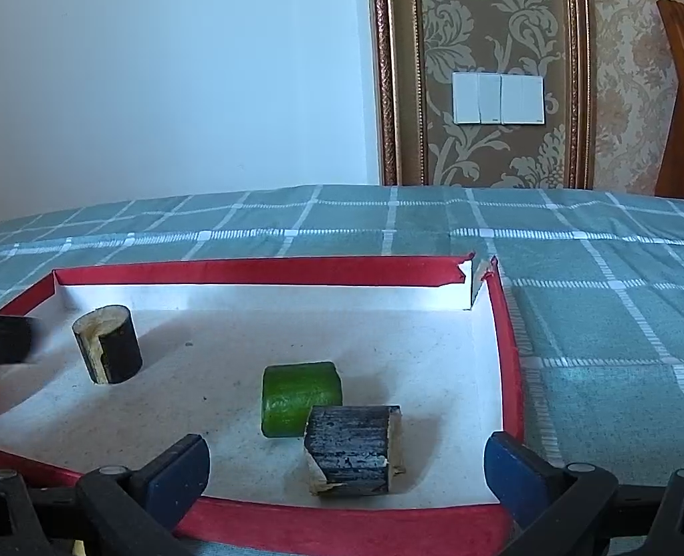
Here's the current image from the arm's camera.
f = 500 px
Q: Estimate the depth separation of the surface at (647, 30) relative to the checked cloth at (654, 345). Measure in cm. Leave out the unit.
A: 55.5
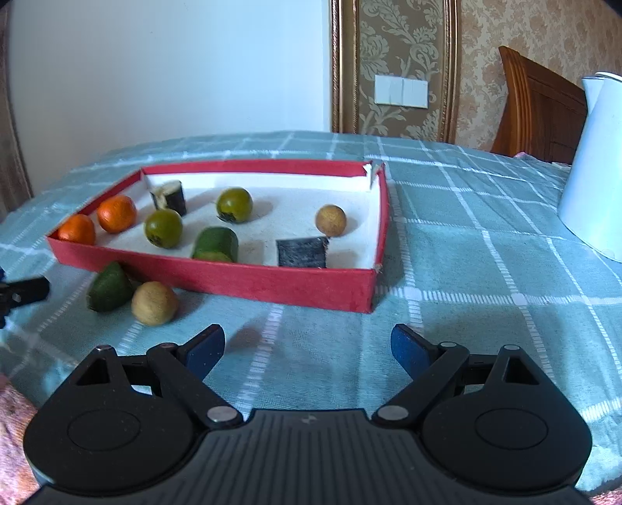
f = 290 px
Q: Estimate the depth separation of the avocado at (109, 288) relative to the surface at (393, 502). Measure in cm. Leave out the unit.
A: 13.3
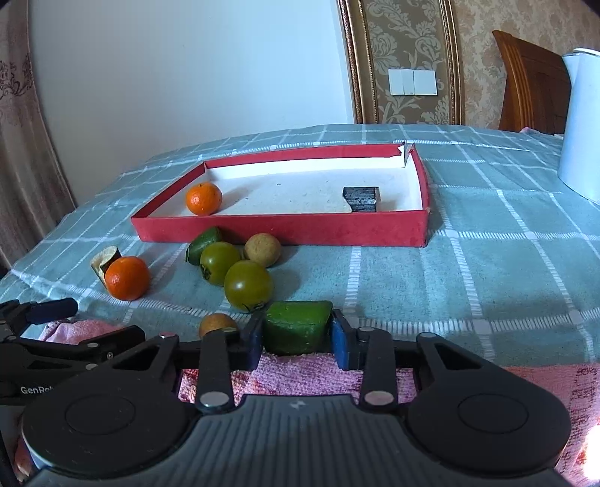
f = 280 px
Q: Estimate the depth separation of the small orange at (203, 198) relative to the tan round fruit at (262, 248). Measure in cm. Leave out the unit.
A: 8.7
